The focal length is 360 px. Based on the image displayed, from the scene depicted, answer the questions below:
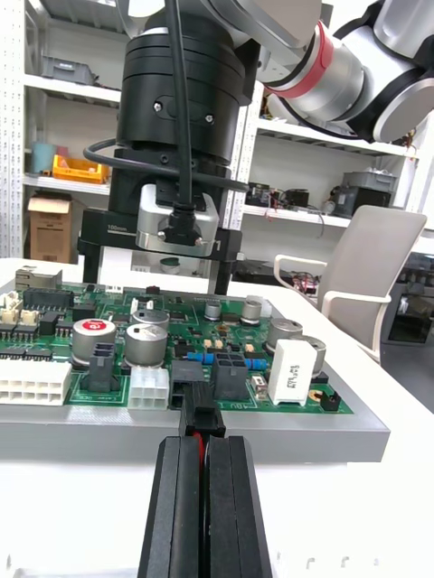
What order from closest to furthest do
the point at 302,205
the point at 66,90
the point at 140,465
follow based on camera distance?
the point at 140,465 < the point at 66,90 < the point at 302,205

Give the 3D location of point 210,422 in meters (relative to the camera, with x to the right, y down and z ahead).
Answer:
(-0.001, 0.042, 0.110)

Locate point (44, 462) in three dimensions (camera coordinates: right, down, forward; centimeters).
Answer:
(-5.9, 6.1, 12.2)

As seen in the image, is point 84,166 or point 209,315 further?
point 84,166

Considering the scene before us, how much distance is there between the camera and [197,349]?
187 mm

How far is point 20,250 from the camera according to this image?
2.246 metres

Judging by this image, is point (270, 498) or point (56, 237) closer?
point (270, 498)

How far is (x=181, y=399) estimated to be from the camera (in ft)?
0.444

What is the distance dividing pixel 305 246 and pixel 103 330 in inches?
109.51

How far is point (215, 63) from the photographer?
0.236 metres

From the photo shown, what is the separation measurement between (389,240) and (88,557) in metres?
1.302

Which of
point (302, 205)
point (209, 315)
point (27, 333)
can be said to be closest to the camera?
point (27, 333)

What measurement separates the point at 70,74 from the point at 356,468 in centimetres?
237.9

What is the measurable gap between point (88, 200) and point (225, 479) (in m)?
2.565

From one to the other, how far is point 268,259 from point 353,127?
94.91 inches

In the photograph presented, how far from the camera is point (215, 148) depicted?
248mm

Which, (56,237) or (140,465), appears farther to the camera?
(56,237)

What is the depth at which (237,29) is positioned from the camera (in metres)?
0.250

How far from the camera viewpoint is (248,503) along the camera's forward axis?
8.4 cm

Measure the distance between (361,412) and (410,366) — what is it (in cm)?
228.2

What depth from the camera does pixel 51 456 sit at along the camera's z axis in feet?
0.394

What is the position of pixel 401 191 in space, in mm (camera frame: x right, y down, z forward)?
(1242, -636, 2328)

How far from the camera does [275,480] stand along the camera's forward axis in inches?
5.49
